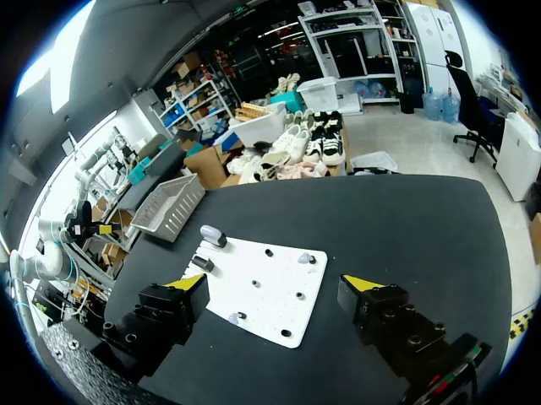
### the depth at pixel (388, 234) in mm? Digits only.
251

### Find the depth of pixel (304, 243). Give it in mm. Digits only.
310

### If you measured straight from pixel (388, 234) to pixel (330, 78) with a ruler, what would you get in mm? Digits only.
1433

### How long would a straight line from pixel (196, 72) to pixel (294, 307) be in mm? Digits only.
4050

